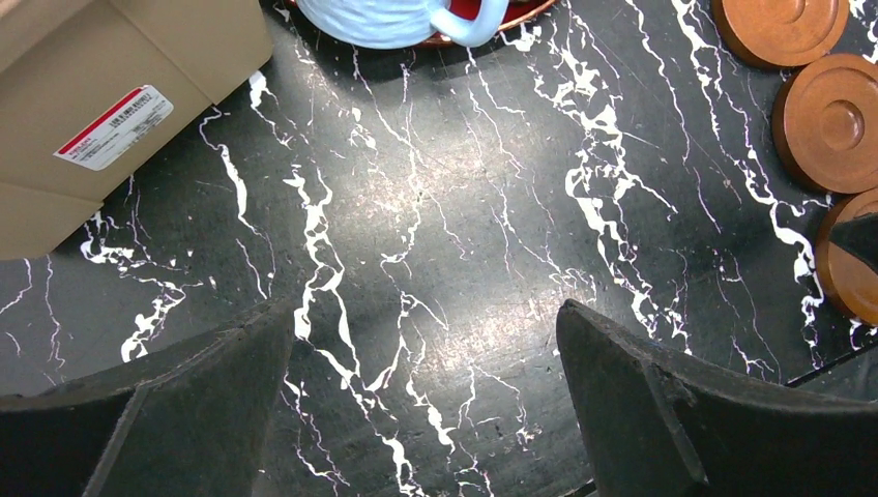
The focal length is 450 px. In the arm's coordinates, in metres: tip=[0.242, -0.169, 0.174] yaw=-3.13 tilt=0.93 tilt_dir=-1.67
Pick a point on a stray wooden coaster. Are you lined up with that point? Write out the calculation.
Stray wooden coaster: pixel (849, 280)
Spot straight below the gripper: (393, 290)
Error right in the image ≈ 0.349 m
Error up in the image ≈ 0.006 m
Image right, in the arm's axes = (cos(yaw), sin(yaw)) = (cos(-3.13), sin(-3.13)) = (-1.000, -0.012)
Image up, in the arm's axes = (-sin(yaw), cos(yaw)) = (0.012, -1.000)
Move = error right × image right + error up × image up = 0.349 × (-1.000, -0.012) + 0.006 × (0.012, -1.000) = (-0.349, -0.010) m
New position = tip + move = (0.242, -0.169) + (-0.349, -0.010) = (-0.107, -0.179) m
Distance to move = √((-0.349)² + (-0.010)²) = 0.349 m
Lined up (within 0.02 m)? 0.349 ≥ 0.02, so no
